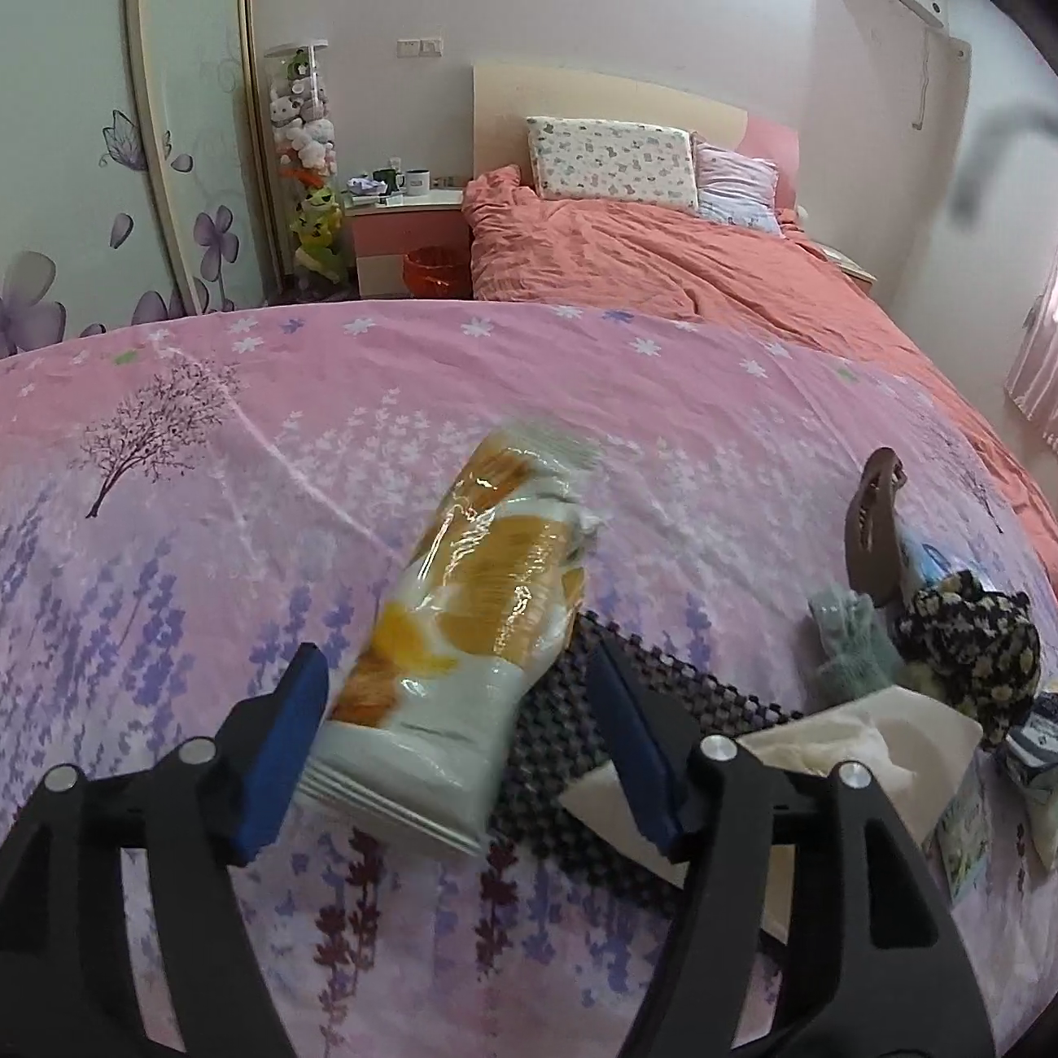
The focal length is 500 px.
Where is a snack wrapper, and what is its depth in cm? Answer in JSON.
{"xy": [410, 751], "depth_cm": 10.1}
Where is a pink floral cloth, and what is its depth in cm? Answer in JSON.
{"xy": [93, 541], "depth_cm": 19.3}
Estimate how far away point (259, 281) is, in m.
1.820
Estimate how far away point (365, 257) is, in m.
1.686
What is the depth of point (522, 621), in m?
0.128
